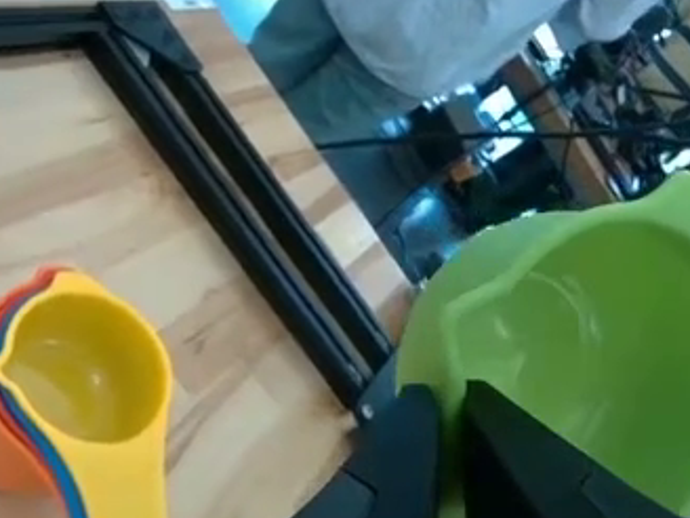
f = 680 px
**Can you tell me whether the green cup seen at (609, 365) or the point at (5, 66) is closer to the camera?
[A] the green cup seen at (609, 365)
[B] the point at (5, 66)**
A

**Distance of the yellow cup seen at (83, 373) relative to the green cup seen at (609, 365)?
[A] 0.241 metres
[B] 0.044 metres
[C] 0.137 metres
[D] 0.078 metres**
A

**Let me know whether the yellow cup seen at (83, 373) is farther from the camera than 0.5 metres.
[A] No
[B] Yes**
A

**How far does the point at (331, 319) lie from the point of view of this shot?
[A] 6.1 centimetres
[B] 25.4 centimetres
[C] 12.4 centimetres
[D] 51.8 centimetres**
D

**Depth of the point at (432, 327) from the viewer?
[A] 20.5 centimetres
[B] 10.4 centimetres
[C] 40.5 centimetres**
B

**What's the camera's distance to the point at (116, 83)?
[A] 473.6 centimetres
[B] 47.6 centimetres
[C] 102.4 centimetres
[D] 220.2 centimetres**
B

